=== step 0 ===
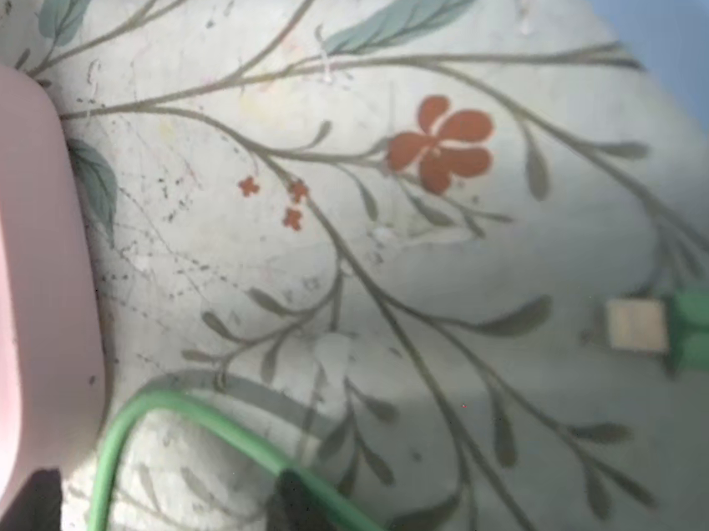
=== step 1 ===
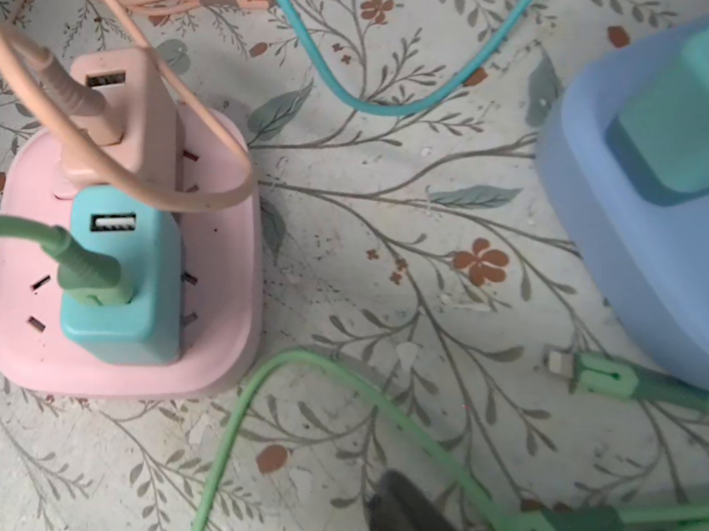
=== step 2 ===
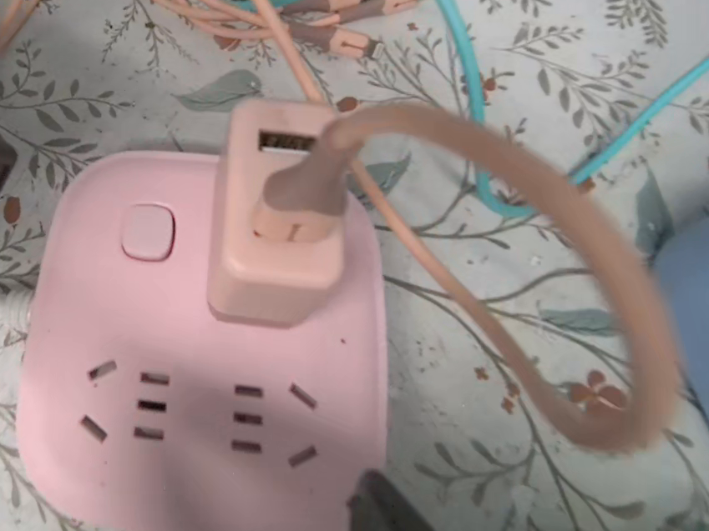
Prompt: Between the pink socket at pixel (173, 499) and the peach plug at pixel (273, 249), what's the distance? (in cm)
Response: 6.9

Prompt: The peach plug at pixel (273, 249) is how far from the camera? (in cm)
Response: 11.6

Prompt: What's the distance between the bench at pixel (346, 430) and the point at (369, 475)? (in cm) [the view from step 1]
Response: 1.4

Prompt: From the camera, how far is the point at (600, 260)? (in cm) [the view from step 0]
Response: 10.1

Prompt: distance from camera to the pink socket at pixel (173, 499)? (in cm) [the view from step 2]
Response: 14.1

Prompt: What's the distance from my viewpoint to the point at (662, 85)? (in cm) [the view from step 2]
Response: 25.8

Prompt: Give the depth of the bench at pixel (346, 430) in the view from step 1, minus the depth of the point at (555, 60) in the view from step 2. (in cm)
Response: -4.7

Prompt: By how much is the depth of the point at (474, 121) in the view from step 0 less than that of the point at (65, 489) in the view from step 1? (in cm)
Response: 8.9

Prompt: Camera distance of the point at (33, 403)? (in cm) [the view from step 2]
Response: 13.5

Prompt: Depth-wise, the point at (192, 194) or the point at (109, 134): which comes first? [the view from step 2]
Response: point at (192, 194)

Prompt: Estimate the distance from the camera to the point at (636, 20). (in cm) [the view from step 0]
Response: 8.7

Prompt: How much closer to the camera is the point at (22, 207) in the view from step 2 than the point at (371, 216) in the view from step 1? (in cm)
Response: 4.9

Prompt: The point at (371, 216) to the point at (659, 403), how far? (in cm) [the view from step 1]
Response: 9.5

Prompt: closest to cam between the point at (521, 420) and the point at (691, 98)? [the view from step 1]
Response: point at (691, 98)

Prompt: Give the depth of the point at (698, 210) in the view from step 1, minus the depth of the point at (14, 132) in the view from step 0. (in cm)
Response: 9.4

